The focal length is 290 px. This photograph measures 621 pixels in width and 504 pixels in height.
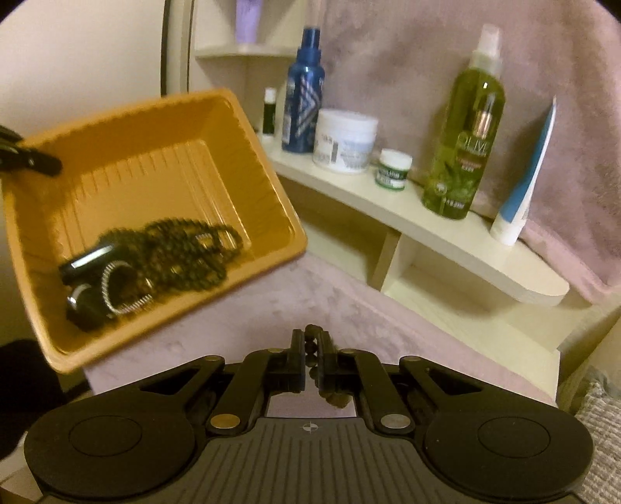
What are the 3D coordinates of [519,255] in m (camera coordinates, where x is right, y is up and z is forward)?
(0.184, 0.010, 0.204)

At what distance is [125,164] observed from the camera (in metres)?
0.259

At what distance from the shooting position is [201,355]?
20.2 cm

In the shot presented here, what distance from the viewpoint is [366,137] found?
0.260 m

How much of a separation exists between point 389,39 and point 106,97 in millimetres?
504

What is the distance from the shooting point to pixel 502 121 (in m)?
0.194

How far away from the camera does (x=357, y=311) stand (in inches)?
10.25

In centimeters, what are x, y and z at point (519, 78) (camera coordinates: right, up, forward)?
(18.8, 16.8, 16.3)

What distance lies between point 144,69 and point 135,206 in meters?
0.385

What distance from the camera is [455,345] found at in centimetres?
23.8

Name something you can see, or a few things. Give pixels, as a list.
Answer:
- small beaded bracelet (311, 349)

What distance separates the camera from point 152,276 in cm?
21.8

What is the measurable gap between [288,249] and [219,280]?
7.9 cm

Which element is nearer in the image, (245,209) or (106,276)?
(106,276)

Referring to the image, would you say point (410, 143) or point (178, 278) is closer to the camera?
point (178, 278)

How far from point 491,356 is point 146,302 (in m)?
0.328

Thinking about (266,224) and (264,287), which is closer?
(264,287)

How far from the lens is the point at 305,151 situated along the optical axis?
1.046ft
